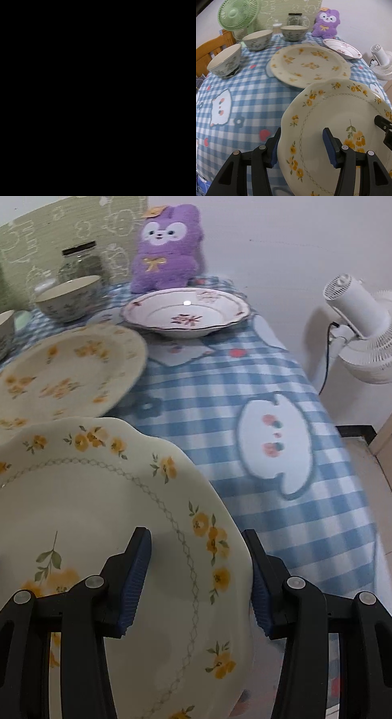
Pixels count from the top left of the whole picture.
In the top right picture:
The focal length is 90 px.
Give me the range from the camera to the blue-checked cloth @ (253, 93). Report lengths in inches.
7.6 in
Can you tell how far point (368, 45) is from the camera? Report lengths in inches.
18.9 in
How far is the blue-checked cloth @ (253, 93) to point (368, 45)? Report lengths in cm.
85.4 cm
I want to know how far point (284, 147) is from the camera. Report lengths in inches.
3.3 in
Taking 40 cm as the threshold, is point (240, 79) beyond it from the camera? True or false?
false
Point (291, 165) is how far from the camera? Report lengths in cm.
7.6 cm
